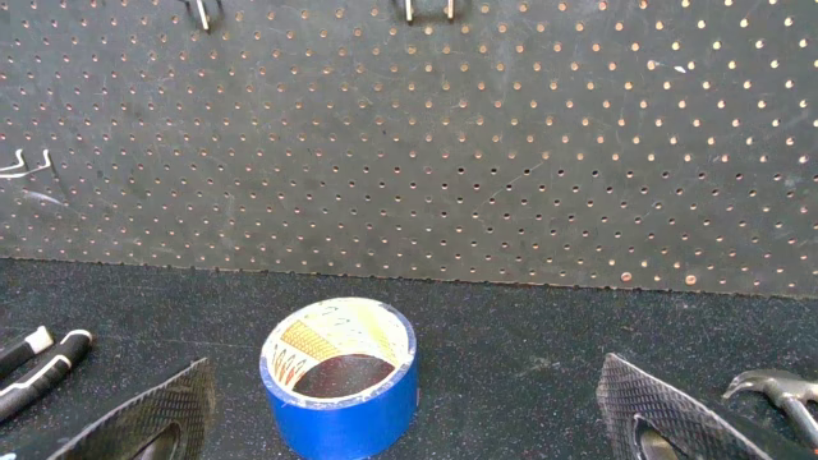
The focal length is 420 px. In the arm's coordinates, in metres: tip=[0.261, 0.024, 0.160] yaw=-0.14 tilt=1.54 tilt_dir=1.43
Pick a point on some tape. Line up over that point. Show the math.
Tape: at (340, 378)
Where the gripper would land: below the image
Gap right in the image ≈ -0.052 m
Gap up in the image ≈ 0.127 m
Image right, in the arm's axes = (cos(yaw), sin(yaw)) = (cos(-0.14), sin(-0.14)) = (0.990, -0.140)
Image up, in the arm's axes = (-sin(yaw), cos(yaw)) = (0.140, 0.990)
Move = gap right * image right + gap up * image up = -0.052 * (0.990, -0.140) + 0.127 * (0.140, 0.990) = (-0.034, 0.133) m
Target = tip + move = (0.261, 0.024) + (-0.034, 0.133) = (0.227, 0.157) m
Length of the move = sqrt((-0.034)^2 + 0.133^2) = 0.137 m
Lined up already (within 0.02 m)? 0.137 >= 0.02, so no
